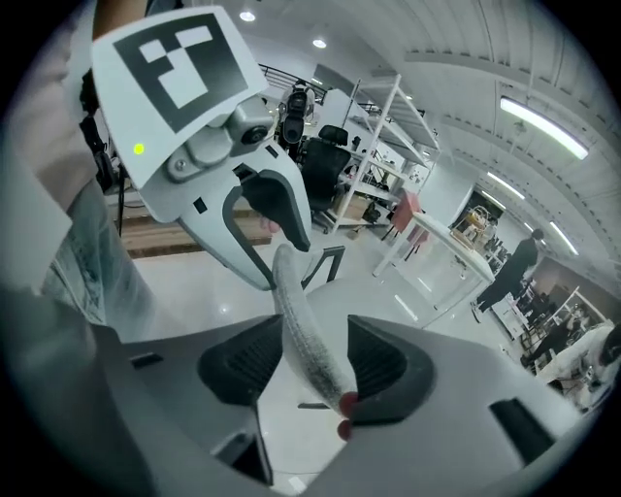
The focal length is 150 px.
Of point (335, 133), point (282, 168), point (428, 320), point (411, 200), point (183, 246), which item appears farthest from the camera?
point (411, 200)

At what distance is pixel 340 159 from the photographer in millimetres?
1536

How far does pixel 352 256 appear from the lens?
5.443ft

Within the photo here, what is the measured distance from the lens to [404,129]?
2.026m

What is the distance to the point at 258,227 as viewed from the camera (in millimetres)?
1396

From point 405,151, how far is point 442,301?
2312 millimetres

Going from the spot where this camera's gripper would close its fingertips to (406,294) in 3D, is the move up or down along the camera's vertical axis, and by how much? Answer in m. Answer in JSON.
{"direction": "down", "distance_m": 0.505}

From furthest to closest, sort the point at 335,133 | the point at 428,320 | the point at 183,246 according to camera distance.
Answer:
the point at 335,133, the point at 428,320, the point at 183,246

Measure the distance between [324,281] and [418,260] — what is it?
1.964 meters

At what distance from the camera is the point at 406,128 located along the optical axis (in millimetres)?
1941

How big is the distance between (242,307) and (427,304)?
1900 mm

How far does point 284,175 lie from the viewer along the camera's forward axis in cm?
12.9

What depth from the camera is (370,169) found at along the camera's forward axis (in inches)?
172.45

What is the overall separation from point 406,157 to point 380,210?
1.428 metres

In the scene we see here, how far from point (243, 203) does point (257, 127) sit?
1.610 metres

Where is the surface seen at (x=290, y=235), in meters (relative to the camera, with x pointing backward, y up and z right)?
(-0.151, 0.009, -0.022)

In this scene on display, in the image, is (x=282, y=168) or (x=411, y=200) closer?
(x=282, y=168)

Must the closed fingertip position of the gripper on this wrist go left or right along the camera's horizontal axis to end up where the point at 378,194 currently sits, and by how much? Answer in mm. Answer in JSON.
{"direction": "right", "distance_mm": 957}

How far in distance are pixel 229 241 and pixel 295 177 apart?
0.279 feet

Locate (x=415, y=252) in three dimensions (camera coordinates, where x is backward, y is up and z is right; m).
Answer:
(-2.376, -0.159, 1.920)

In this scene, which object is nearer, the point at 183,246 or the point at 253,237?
the point at 183,246

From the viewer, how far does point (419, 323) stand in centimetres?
112.9

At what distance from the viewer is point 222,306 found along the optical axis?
82.3cm

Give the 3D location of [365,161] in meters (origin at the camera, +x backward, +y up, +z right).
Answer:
(-1.412, 0.897, 0.577)

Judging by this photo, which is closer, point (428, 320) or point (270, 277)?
point (270, 277)

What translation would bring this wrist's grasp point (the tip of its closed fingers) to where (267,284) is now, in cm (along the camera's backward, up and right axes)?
(-2.5, 1.5, -3.5)

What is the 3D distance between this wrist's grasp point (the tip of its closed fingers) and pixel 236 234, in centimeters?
8.4
